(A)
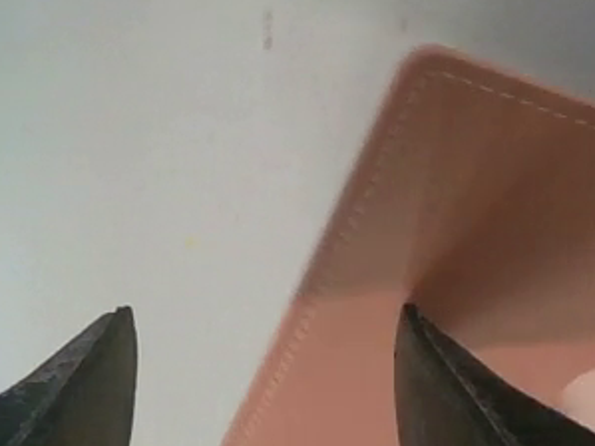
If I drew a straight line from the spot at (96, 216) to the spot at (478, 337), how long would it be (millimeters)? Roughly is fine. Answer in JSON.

{"estimate_mm": 174}

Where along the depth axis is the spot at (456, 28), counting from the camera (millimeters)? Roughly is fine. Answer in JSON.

{"estimate_mm": 180}

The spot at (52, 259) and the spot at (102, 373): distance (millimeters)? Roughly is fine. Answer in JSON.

{"estimate_mm": 212}

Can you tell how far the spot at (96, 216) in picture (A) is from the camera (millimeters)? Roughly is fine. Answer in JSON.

{"estimate_mm": 290}

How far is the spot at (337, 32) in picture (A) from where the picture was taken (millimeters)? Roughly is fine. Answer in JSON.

{"estimate_mm": 200}

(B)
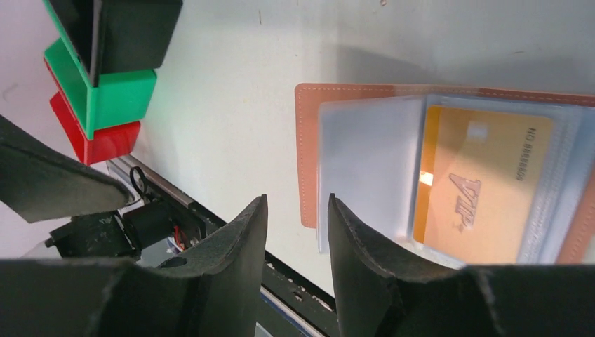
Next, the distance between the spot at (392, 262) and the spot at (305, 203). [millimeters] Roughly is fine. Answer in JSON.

{"estimate_mm": 195}

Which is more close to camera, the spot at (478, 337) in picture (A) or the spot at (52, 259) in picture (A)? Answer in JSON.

{"estimate": "spot at (478, 337) in picture (A)"}

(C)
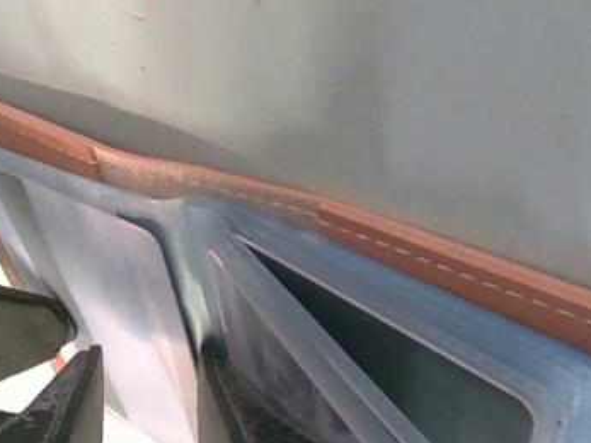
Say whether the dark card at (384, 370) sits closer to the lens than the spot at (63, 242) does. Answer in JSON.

{"estimate": true}

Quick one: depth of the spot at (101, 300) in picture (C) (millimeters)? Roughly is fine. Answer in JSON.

{"estimate_mm": 161}

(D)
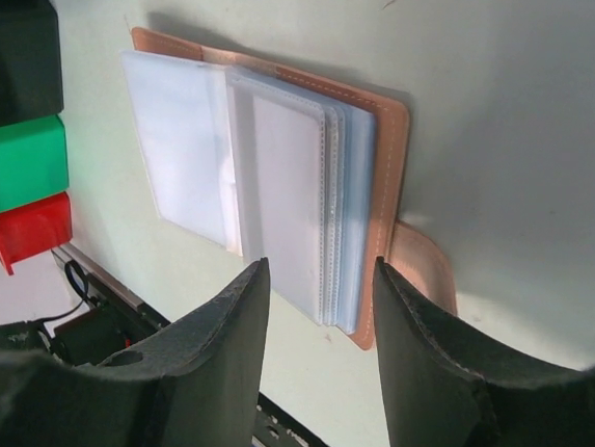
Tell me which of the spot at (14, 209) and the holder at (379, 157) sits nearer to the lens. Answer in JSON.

{"estimate": "holder at (379, 157)"}

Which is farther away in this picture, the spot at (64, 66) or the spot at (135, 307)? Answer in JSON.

{"estimate": "spot at (135, 307)"}

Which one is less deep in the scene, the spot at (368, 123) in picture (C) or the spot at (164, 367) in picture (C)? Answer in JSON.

{"estimate": "spot at (368, 123) in picture (C)"}

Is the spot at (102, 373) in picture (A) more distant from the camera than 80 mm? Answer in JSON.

{"estimate": true}

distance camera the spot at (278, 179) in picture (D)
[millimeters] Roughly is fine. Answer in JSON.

{"estimate_mm": 173}

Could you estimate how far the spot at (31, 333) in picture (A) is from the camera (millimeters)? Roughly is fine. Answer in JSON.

{"estimate_mm": 346}

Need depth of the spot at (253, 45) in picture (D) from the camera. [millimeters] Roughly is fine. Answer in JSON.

{"estimate_mm": 172}

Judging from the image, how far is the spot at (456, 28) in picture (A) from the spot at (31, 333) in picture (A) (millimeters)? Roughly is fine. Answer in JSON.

{"estimate_mm": 234}

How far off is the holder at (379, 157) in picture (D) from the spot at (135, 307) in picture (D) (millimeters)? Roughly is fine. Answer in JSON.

{"estimate_mm": 394}

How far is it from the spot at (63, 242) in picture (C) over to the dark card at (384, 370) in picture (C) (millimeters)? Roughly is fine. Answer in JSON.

{"estimate_mm": 79}

